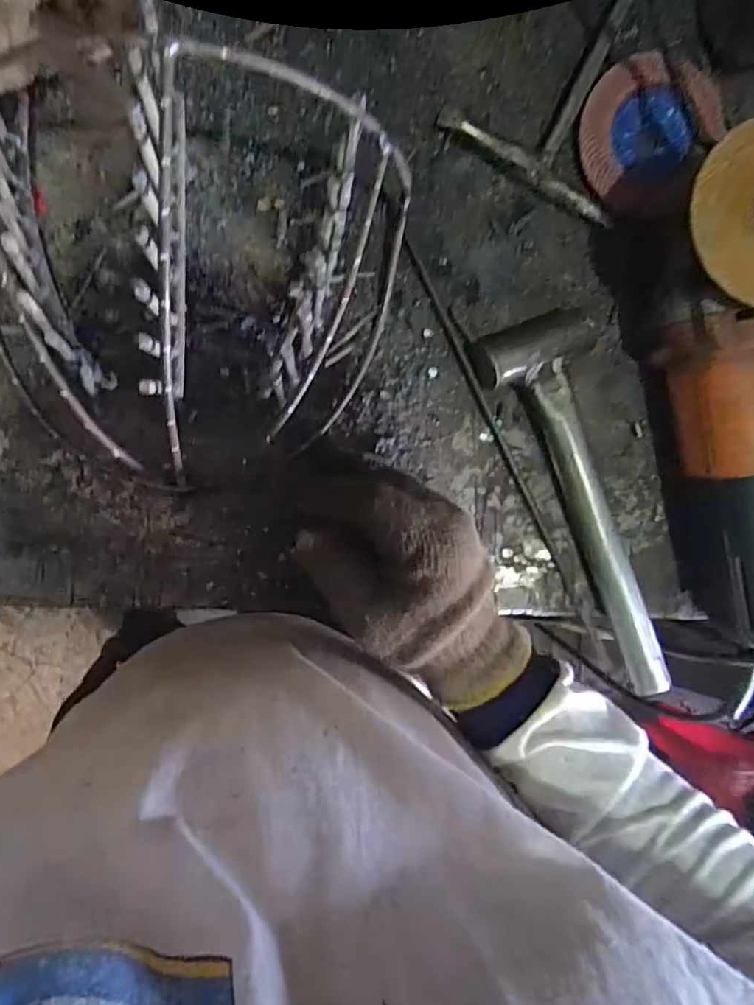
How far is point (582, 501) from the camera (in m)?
0.36
